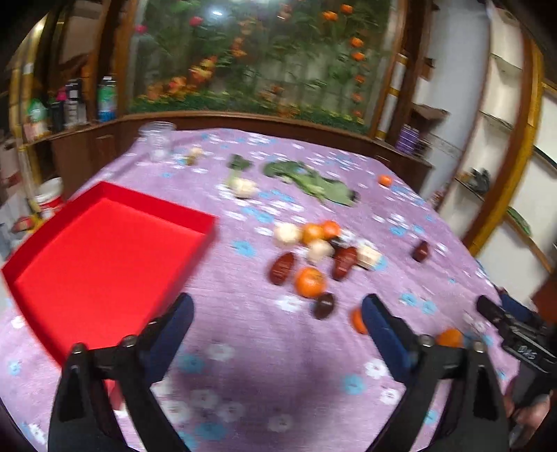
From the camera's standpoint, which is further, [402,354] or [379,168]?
[379,168]

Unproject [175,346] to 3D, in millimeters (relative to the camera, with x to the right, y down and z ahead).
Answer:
(-46, 51, 80)

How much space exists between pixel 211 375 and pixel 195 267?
116 mm

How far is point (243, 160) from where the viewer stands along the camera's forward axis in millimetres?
476

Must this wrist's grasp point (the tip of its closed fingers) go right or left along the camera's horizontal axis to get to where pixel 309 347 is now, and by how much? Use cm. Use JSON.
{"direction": "right", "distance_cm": 3.0}

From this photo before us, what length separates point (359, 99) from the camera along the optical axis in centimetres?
125.3

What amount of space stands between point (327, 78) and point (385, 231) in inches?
52.14

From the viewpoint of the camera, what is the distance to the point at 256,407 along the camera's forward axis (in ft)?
0.414

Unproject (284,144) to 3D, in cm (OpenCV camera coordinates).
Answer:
(2.0, -29.2, 64.9)

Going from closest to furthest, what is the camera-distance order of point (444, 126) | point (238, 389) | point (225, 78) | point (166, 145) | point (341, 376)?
1. point (238, 389)
2. point (341, 376)
3. point (166, 145)
4. point (225, 78)
5. point (444, 126)

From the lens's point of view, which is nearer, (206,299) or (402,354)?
(402,354)

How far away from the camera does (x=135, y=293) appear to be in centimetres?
17.7

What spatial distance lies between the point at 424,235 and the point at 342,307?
302mm

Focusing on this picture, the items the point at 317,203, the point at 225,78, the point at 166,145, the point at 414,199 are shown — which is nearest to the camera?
the point at 317,203

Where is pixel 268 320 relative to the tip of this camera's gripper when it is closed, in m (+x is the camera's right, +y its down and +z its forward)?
(-0.008, 0.048, 0.063)

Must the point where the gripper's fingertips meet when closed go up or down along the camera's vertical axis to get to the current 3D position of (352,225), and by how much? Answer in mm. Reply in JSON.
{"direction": "up", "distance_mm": 49}

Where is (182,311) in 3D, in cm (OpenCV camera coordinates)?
(-4.7, 3.8, 9.2)

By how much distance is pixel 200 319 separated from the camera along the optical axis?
179 mm

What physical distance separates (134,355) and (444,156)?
197.8cm

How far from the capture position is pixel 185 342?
0.158 meters

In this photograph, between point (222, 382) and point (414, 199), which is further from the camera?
point (414, 199)

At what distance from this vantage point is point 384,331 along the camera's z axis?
0.078 metres

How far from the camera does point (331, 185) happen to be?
45.9 cm

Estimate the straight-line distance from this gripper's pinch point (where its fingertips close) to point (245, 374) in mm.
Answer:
87

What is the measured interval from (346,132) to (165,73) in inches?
50.85

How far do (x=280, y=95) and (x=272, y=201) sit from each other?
1.186m

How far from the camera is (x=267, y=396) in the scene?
0.135 m
